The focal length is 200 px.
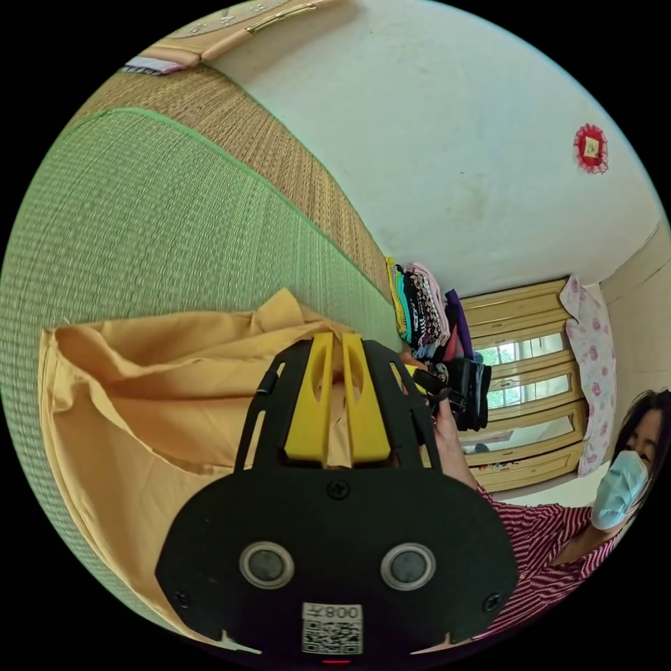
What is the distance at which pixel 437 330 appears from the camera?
75.6cm

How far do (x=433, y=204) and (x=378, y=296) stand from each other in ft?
1.261

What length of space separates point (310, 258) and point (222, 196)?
6.73 inches

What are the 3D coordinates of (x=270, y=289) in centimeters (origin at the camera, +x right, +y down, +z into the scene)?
(-8.0, -6.3, 22.1)

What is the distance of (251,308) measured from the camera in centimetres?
19.3

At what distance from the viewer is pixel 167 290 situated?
117mm

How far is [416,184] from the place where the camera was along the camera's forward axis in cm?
45.4

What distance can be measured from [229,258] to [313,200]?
0.881 ft

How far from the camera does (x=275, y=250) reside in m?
0.235

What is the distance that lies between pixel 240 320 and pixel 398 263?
915mm

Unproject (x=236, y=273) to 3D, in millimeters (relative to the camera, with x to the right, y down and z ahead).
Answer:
(-104, -70, 181)

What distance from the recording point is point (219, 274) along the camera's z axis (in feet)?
0.533

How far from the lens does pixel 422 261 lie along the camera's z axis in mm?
902

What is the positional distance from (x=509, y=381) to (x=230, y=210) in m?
1.814

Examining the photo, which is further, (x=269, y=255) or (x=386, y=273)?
(x=386, y=273)

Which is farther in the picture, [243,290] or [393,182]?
[393,182]

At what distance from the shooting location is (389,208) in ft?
1.848

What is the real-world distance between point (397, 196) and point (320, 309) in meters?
0.499

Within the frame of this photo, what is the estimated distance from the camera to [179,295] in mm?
126

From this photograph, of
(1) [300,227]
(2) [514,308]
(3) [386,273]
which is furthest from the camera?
(2) [514,308]

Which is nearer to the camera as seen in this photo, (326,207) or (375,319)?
(326,207)

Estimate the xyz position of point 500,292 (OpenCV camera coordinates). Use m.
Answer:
(1.315, -0.400, 1.244)

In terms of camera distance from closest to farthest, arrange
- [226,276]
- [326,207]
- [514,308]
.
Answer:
[226,276] → [326,207] → [514,308]
